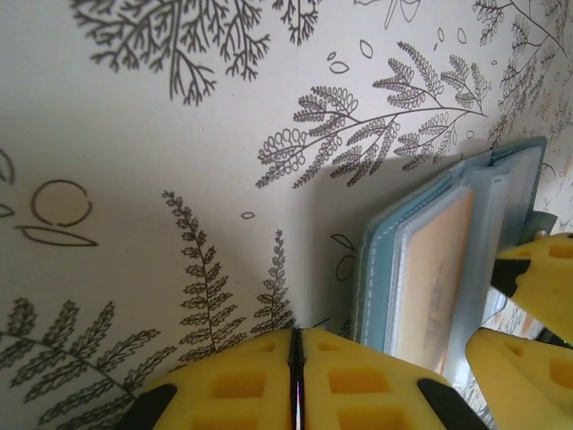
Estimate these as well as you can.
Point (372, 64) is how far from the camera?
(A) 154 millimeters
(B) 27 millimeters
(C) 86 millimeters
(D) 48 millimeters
(C)
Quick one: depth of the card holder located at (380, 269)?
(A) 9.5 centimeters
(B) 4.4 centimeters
(A)
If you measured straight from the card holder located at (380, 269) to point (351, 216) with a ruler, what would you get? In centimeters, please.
1.6 centimeters
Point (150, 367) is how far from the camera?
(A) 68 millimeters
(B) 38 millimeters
(A)
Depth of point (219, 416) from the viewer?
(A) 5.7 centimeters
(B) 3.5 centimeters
(A)
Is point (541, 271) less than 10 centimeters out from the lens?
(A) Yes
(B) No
(B)
